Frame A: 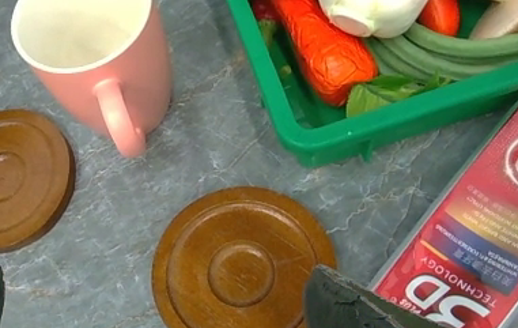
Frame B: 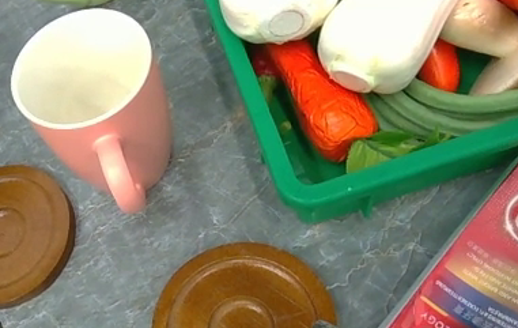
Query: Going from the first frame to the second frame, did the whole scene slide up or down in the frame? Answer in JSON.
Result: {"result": "down"}
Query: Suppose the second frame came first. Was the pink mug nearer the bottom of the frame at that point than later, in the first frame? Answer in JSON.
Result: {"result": "yes"}
